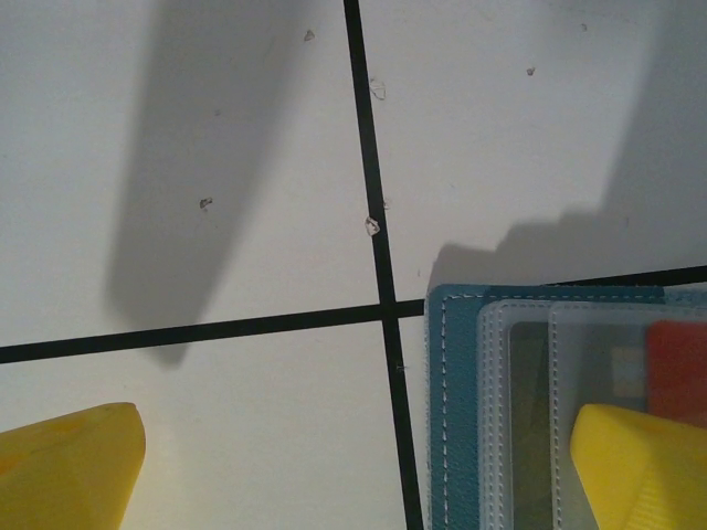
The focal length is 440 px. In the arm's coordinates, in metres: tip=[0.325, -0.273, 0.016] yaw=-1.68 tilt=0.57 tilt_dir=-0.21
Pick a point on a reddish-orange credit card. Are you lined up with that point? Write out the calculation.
Reddish-orange credit card: at (676, 342)
Going straight down, the gripper lands at: (355, 415)
Offset right in the image ≈ 0.071 m
Offset up in the image ≈ 0.018 m
Image right, in the arm's axes = (cos(yaw), sin(yaw)) = (cos(-1.68), sin(-1.68)) = (-0.109, -0.994)
Image up, in the arm's axes = (-sin(yaw), cos(yaw)) = (0.994, -0.109)
Move = offset right · image right + offset up · image up = 0.071 · (-0.109, -0.994) + 0.018 · (0.994, -0.109) = (0.010, -0.073) m
New position = tip + move = (0.325, -0.273) + (0.010, -0.073) = (0.335, -0.346) m
Distance to move = √(0.010² + (-0.073)²) = 0.074 m
Lined up (within 0.02 m)? 0.074 ≥ 0.02, so no
